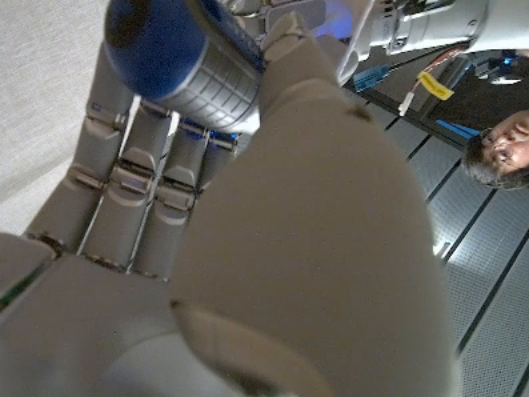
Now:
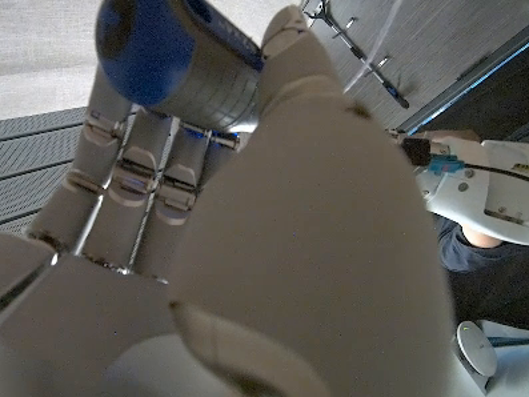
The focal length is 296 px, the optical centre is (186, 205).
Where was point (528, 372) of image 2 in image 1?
out of view
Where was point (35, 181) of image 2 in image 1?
hidden
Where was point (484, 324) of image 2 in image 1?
out of view
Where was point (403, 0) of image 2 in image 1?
out of view
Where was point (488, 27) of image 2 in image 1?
out of view
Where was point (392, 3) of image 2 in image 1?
out of view
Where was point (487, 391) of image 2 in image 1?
out of view
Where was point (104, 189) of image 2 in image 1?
moved
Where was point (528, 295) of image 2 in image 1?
out of view
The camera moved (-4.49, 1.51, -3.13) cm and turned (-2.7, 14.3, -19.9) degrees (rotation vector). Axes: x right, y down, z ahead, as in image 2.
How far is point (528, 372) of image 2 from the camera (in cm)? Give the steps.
In image 1: out of view, so can't triangulate
Estimated depth ≈ 136.5 cm
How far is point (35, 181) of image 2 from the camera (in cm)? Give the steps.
In image 1: hidden, so can't triangulate
Estimated depth ≈ 145.0 cm
